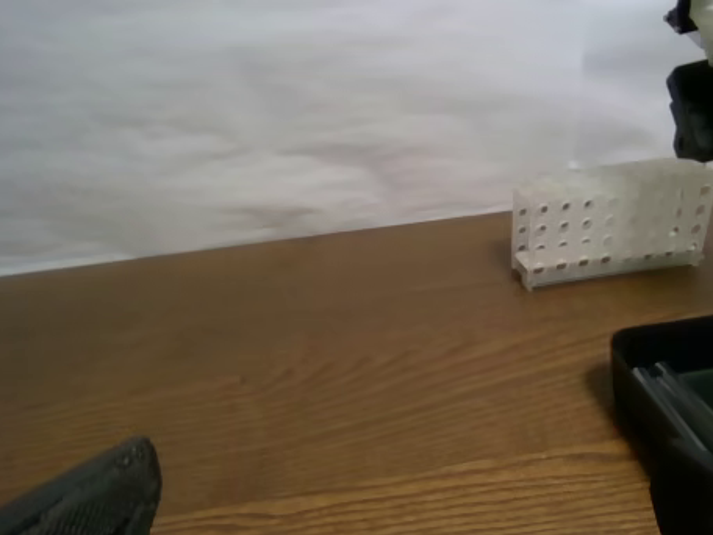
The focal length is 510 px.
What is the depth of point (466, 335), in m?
0.42
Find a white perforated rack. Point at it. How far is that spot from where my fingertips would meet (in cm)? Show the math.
Where the fingertips would meet: at (404, 469), depth ≈ 9.7 cm
White perforated rack: at (609, 219), depth ≈ 46.2 cm
Ahead = object depth - fingertip depth = 46.2 - 9.7 = 36.5 cm
Right of the fingertips ≈ 18.8 cm
Down from the fingertips ≈ -9.3 cm
Straight-line distance = √(ahead² + right² + down²) = √(36.5² + 18.8² + (-9.3)²) = 42.1 cm
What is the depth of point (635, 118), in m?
0.61
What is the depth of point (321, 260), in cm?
56.9
